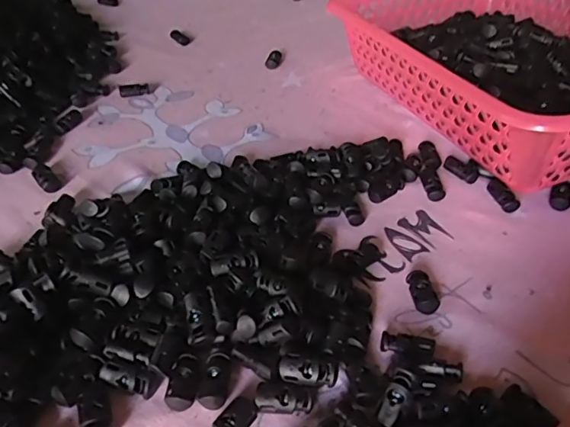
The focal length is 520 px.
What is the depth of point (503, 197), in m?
0.38
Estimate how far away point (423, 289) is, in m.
0.30
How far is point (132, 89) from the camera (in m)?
0.50
